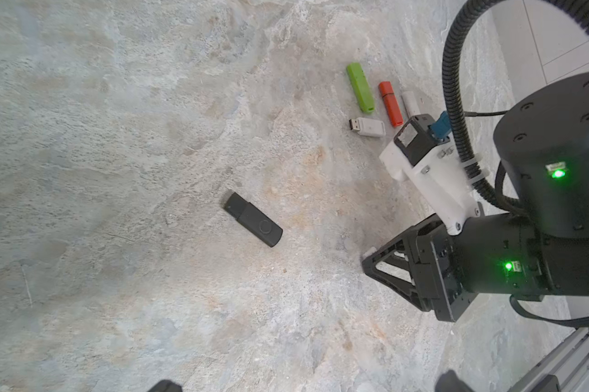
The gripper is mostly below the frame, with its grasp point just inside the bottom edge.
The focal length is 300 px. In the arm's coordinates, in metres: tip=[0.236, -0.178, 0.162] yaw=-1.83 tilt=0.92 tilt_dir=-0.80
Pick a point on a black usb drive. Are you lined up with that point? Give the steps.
Black usb drive: at (253, 219)
Going straight down, the gripper lands at: (195, 348)
Offset right in the image ≈ 0.036 m
Offset up in the image ≈ 0.092 m
Image right, in the arm's axes = (cos(yaw), sin(yaw)) = (cos(-1.83), sin(-1.83)) = (-0.256, -0.967)
Image up, in the arm's axes = (-sin(yaw), cos(yaw)) = (0.967, -0.256)
Move = offset right × image right + offset up × image up = 0.036 × (-0.256, -0.967) + 0.092 × (0.967, -0.256) = (0.080, -0.058) m
Target = tip + move = (0.236, -0.178) + (0.080, -0.058) = (0.316, -0.236) m
Distance to move = √(0.080² + (-0.058)²) = 0.099 m
Lined up (within 0.02 m)? 0.099 ≥ 0.02, so no
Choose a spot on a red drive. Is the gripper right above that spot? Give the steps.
Red drive: at (390, 103)
Going straight down, the gripper lands at: (195, 348)
Offset right in the image ≈ 0.206 m
Offset up in the image ≈ 0.257 m
Image right, in the arm's axes = (cos(yaw), sin(yaw)) = (cos(-1.83), sin(-1.83)) = (-0.256, -0.967)
Image up, in the arm's axes = (-sin(yaw), cos(yaw)) = (0.967, -0.256)
Move = offset right × image right + offset up × image up = 0.206 × (-0.256, -0.967) + 0.257 × (0.967, -0.256) = (0.196, -0.265) m
Target = tip + move = (0.236, -0.178) + (0.196, -0.265) = (0.432, -0.443) m
Distance to move = √(0.196² + (-0.265)²) = 0.330 m
Lined up (within 0.02 m)? 0.330 ≥ 0.02, so no
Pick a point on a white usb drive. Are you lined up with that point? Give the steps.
White usb drive: at (367, 126)
Going straight down, the gripper lands at: (195, 348)
Offset right in the image ≈ 0.166 m
Offset up in the image ≈ 0.214 m
Image right, in the arm's axes = (cos(yaw), sin(yaw)) = (cos(-1.83), sin(-1.83)) = (-0.256, -0.967)
Image up, in the arm's axes = (-sin(yaw), cos(yaw)) = (0.967, -0.256)
Move = offset right × image right + offset up × image up = 0.166 × (-0.256, -0.967) + 0.214 × (0.967, -0.256) = (0.164, -0.215) m
Target = tip + move = (0.236, -0.178) + (0.164, -0.215) = (0.400, -0.393) m
Distance to move = √(0.164² + (-0.215)²) = 0.270 m
Lined up (within 0.02 m)? 0.270 ≥ 0.02, so no
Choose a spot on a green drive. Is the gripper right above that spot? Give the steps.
Green drive: at (359, 87)
Going straight down, the gripper lands at: (195, 348)
Offset right in the image ≈ 0.154 m
Offset up in the image ≈ 0.257 m
Image right, in the arm's axes = (cos(yaw), sin(yaw)) = (cos(-1.83), sin(-1.83)) = (-0.256, -0.967)
Image up, in the arm's axes = (-sin(yaw), cos(yaw)) = (0.967, -0.256)
Move = offset right × image right + offset up × image up = 0.154 × (-0.256, -0.967) + 0.257 × (0.967, -0.256) = (0.209, -0.215) m
Target = tip + move = (0.236, -0.178) + (0.209, -0.215) = (0.445, -0.393) m
Distance to move = √(0.209² + (-0.215)²) = 0.300 m
Lined up (within 0.02 m)? 0.300 ≥ 0.02, so no
